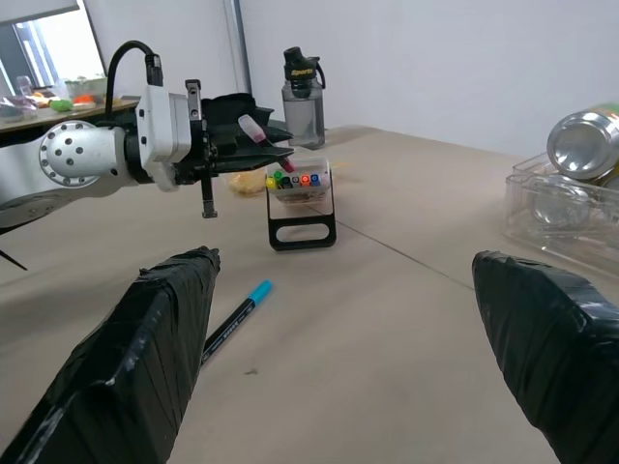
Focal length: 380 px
Query: From this vantage point, how far off is the pen holder at pixel x=299, y=199?
Result: 42.7 centimetres
Query: Quick one: depth of the point at x=613, y=221?
Result: 31.8 centimetres
Query: Is the point at x=354, y=327 in excess of 40 centimetres from the lens? Reply YES or NO.
Result: NO
Query: How far away from the viewer does the point at x=240, y=356 sit?
Result: 29.3 centimetres
Query: ok so the point at x=55, y=190 and the point at x=563, y=382, which one is further away from the camera in this shot
Result: the point at x=55, y=190
